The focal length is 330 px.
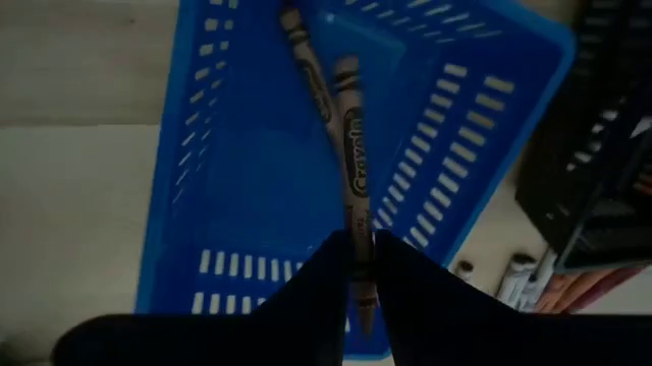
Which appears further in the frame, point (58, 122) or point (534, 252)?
point (534, 252)

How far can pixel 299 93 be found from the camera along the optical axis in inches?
5.67

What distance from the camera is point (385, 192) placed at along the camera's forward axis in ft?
0.574

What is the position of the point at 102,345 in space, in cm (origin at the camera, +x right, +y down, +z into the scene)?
(-2.5, 1.7, 3.5)

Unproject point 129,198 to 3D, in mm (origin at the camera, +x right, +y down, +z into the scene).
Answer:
(-93, 7, 154)

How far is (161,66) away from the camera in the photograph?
0.425ft

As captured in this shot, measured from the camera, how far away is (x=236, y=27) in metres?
0.125

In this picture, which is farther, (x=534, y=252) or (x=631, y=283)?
(x=631, y=283)

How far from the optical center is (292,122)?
0.150 metres

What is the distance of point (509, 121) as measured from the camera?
117 millimetres

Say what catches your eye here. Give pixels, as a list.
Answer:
- crayon (351, 153)

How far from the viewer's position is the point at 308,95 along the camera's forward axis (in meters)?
0.145

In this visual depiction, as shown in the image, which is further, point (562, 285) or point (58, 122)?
point (562, 285)

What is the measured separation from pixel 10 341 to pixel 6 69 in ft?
0.493

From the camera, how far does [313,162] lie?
0.162m

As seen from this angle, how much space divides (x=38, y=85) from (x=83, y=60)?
20 mm

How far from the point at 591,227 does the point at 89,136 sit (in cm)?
26.0

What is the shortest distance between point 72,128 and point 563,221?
0.223 m
